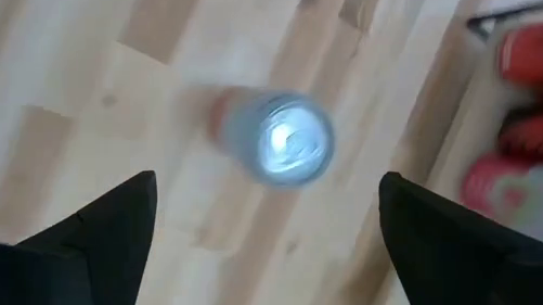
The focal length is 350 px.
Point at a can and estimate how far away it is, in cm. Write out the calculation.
Pixel: (271, 128)
Edge pixels: (267, 184), (276, 91)
Apparent size = sqrt((276 - 267)^2 + (184 - 91)^2) = 93 px
True size: about 6.0 cm
Distance from the camera = focal length * true size / apparent size = 350 * 6.0 / 93 = 22.6 cm
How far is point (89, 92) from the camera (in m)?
0.286
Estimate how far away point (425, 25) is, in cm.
38.2
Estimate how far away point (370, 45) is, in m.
0.363
